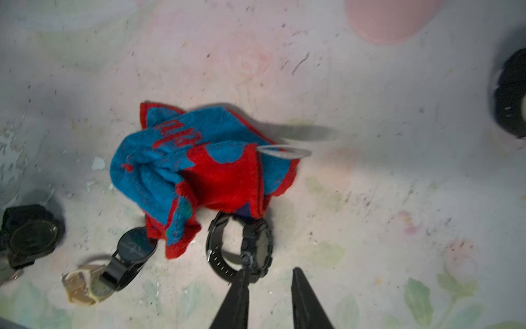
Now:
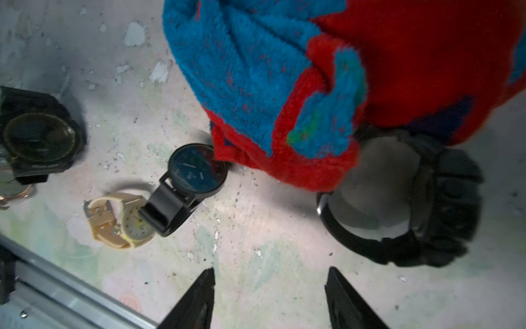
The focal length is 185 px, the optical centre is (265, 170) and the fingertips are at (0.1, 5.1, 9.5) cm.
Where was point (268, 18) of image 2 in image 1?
[161, 171]
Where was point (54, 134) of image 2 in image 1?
[42, 233]
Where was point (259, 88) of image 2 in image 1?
[159, 203]
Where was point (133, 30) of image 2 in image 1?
[97, 161]
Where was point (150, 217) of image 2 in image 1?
[106, 280]
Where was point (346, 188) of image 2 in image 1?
[229, 241]
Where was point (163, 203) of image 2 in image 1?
[114, 270]
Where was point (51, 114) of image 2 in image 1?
[41, 220]
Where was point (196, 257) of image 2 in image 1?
[145, 302]
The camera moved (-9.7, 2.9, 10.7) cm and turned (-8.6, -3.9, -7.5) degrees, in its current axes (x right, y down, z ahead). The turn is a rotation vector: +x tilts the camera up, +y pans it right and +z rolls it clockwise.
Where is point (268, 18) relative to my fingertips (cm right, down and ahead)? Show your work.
Same point in image 1: (161, 171)
Lens distortion: small, but non-square pixels can throw off triangulation
Estimated depth ≈ 8.9 cm
Right of the camera ≈ 0.1 cm
Down from the camera ≈ -6.9 cm
Offset = (right, down, depth) - fingertips = (0.1, -6.9, 8.9) - (0.1, 5.1, 9.5) = (0.0, -12.0, -0.6) cm
If I closed now, would that point be between the fingertips? no
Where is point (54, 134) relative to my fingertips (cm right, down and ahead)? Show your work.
Same point in image 1: (42, 233)
Lens distortion: small, but non-square pixels can throw off triangulation
Estimated depth ≈ 15.8 cm
Right of the camera ≈ -18.1 cm
Down from the camera ≈ -2.9 cm
Offset = (right, down, depth) - fingertips = (-18.1, -2.9, 15.8) - (0.1, 5.1, 9.5) = (-18.2, -8.0, 6.3) cm
If I closed now, would that point be between the fingertips? no
